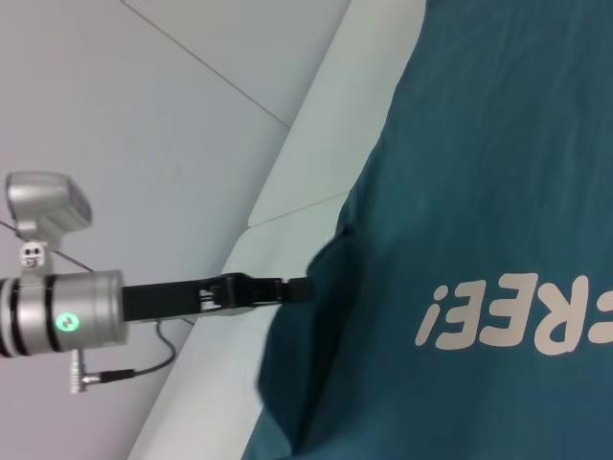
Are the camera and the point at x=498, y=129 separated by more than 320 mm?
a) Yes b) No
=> a)
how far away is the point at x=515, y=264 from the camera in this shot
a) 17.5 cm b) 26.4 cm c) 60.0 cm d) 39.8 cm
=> d)
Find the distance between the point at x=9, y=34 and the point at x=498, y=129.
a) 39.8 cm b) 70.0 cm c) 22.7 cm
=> b)
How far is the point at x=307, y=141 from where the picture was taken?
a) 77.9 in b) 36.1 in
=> b)
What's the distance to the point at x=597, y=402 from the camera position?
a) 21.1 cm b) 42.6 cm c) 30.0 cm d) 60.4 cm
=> c)
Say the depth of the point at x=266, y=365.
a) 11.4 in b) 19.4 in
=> b)
